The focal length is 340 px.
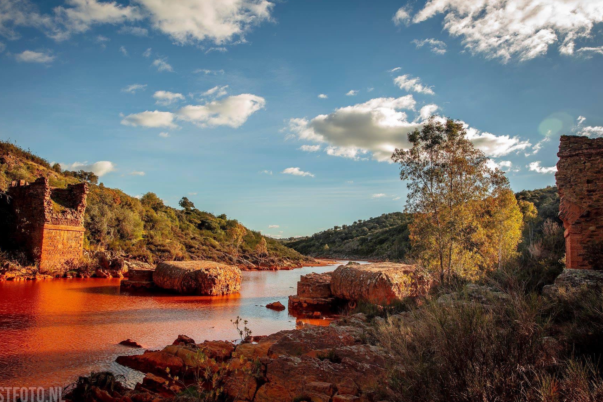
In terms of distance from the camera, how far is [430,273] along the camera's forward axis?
39.9 feet

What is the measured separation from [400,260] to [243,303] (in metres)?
13.0

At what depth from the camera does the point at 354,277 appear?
11227 mm

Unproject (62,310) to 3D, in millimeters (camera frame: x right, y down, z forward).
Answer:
(-6503, 2993, 9373)

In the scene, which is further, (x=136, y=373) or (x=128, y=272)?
(x=128, y=272)

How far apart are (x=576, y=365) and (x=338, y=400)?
2.25m

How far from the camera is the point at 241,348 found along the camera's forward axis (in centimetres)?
563

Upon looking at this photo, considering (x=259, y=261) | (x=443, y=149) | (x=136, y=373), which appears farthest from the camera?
(x=259, y=261)

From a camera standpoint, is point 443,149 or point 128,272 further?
point 128,272

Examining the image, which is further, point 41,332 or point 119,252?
point 119,252

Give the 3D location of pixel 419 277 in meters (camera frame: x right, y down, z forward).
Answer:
(4.04, 2.61, 11.51)

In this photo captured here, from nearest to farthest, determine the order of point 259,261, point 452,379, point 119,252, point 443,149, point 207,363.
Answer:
point 452,379 < point 207,363 < point 443,149 < point 119,252 < point 259,261

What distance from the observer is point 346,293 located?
11447 mm

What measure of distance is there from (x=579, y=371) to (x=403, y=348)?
1.78m

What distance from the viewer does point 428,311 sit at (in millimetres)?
4794

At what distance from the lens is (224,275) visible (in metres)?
14.1

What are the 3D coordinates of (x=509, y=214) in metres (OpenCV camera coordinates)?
(13.72, 0.89, 22.08)

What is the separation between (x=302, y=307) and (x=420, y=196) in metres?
5.80

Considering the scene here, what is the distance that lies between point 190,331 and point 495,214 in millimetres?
19142

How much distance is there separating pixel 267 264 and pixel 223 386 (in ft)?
99.1

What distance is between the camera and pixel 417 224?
484 inches

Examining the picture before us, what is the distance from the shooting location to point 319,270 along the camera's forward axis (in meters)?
30.4

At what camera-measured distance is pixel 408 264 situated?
1296 cm
